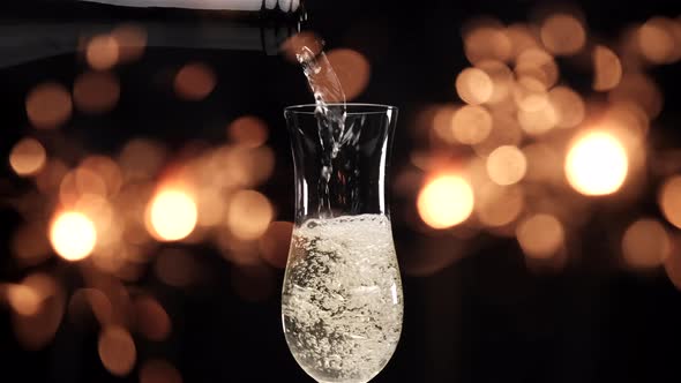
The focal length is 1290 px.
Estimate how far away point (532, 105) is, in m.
0.924
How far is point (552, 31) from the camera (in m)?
0.910
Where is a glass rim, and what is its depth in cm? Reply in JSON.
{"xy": [348, 105], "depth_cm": 67.2}
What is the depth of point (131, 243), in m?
0.901
